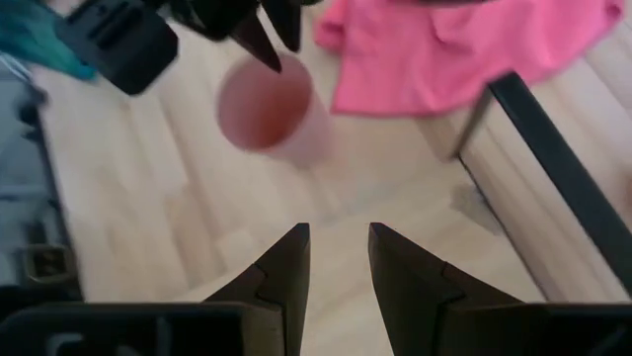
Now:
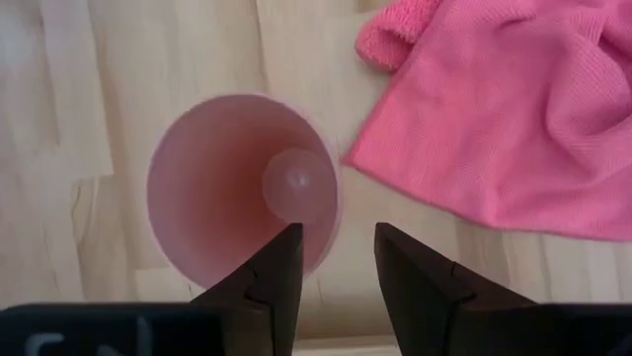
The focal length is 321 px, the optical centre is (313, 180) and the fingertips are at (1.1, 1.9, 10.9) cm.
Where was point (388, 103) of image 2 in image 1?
[346, 66]
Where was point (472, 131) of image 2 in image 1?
[401, 60]
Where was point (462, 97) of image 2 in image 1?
[387, 45]
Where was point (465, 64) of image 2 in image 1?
[379, 25]
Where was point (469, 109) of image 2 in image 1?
[394, 48]
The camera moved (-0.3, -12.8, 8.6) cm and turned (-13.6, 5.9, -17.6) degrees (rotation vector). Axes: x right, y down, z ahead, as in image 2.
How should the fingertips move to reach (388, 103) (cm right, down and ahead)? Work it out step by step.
In image 1: (346, 66)
Lens distortion: small
Corrected for the turn = (346, 66) rotated by (13.6, -5.9, 17.6) degrees = (364, -14)
Disparity in y = -14 - 103 = -117 px
Pixels from centre = -14 - 180 = -194 px
Depth = (focal length · move down - pixels from centre · move ahead) / disparity = (321 · (-12.8) - (-194) · 8.6) / (-117) = (-4108.8 - (-1668.4)) / (-117) = -2440.4 / (-117) = 20.9 cm
Right of the camera = (x - centre x) · depth / focal length = (388 - 313) · 20.9 / 321 = 4.9 cm
Down from the camera = (y - centre y) · depth / focal length = (103 - 180) · 20.9 / 321 = -5.0 cm
Offset = (right, down, depth) - fingertips = (4.9, -5.0, 20.9) - (1.1, 1.9, 10.9) = (3.8, -6.9, 10.0) cm
Would closing now pinch that exact spot? no
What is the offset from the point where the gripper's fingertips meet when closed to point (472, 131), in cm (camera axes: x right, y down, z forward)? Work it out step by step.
In image 1: (401, 60)
Lens distortion: small
Corrected for the turn = (401, 60) rotated by (13.6, -5.9, 17.6) degrees = (421, 1)
Disparity in y = 1 - 131 = -130 px
Pixels from centre = 1 - 180 = -179 px
Depth = (focal length · move down - pixels from centre · move ahead) / disparity = (321 · (-12.8) - (-179) · 8.6) / (-130) = (-4108.8 - (-1539.4)) / (-130) = -2569.4 / (-130) = 19.8 cm
Right of the camera = (x - centre x) · depth / focal length = (472 - 313) · 19.8 / 321 = 9.8 cm
Down from the camera = (y - centre y) · depth / focal length = (131 - 180) · 19.8 / 321 = -3.0 cm
Offset = (right, down, depth) - fingertips = (9.8, -3.0, 19.8) - (1.1, 1.9, 10.9) = (8.7, -4.9, 8.9) cm
Would closing now pinch that exact spot? no
